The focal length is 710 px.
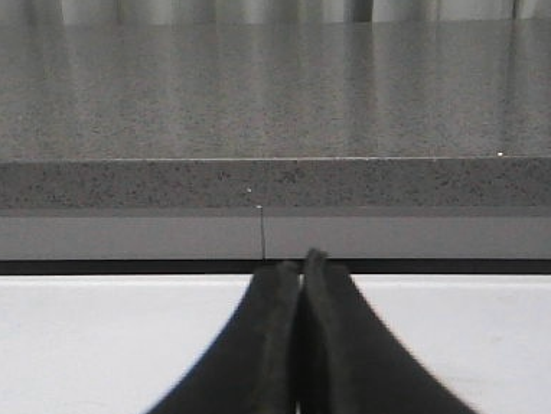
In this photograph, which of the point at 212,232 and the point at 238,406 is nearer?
the point at 238,406

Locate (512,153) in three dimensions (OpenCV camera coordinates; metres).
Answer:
(0.171, -0.038, 0.505)

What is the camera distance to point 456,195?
0.52 m

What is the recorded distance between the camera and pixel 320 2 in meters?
1.14

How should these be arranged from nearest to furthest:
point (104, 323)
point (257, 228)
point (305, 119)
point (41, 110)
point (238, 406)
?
point (238, 406)
point (104, 323)
point (257, 228)
point (305, 119)
point (41, 110)

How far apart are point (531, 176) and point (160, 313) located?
282 millimetres

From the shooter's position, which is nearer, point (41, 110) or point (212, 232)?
point (212, 232)

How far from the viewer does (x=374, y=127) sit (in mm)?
579

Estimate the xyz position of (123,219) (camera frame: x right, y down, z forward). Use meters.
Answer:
(-0.116, 0.009, 0.547)

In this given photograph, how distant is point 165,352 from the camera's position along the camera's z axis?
0.47 meters

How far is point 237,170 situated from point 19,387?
0.20 metres

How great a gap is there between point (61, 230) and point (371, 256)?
24.0 centimetres

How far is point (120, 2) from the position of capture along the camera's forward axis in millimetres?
1166

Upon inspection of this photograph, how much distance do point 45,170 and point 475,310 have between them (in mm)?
328

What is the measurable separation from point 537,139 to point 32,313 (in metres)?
0.40

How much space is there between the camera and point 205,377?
0.09 meters

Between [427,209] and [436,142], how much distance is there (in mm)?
55

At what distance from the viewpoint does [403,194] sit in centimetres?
51.8

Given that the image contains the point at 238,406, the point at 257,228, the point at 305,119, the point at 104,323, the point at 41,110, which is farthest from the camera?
the point at 41,110

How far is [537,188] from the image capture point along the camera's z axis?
50.6 cm

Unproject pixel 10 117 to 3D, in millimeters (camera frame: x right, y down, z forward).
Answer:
(-239, -81, 647)

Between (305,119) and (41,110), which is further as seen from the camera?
(41,110)

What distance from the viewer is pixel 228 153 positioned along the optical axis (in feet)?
1.74
